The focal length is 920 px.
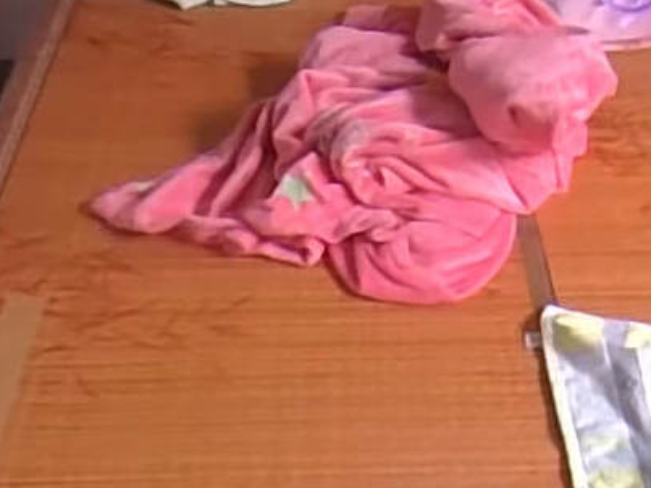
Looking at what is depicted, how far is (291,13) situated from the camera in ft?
5.41

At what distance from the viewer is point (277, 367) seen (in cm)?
102.2

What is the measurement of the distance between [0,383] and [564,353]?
0.61 m

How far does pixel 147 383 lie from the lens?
1.01 m

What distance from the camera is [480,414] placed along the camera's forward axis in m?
0.97

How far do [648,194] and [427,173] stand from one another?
0.32 m

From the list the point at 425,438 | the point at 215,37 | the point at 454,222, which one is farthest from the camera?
the point at 215,37

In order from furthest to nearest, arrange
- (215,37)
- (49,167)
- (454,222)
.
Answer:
(215,37)
(49,167)
(454,222)

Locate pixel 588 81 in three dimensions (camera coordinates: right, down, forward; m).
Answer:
(0.330, -0.203, 1.144)

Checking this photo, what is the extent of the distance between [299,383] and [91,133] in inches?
21.99

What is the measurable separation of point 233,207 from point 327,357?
10.09 inches

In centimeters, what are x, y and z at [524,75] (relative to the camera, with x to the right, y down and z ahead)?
(24.5, -20.8, 112.9)

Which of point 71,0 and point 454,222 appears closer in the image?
point 454,222

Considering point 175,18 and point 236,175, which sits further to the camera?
point 175,18

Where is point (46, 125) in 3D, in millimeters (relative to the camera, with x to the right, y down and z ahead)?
(-402, -171, 1351)

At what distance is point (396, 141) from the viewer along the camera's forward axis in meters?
1.15

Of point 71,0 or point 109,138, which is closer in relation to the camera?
point 109,138

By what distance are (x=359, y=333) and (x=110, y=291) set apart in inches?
11.75

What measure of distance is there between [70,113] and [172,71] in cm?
17.6

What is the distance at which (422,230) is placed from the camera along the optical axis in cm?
113.0

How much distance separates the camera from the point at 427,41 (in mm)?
1338

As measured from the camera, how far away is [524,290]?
1.12m

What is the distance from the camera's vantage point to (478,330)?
1063mm
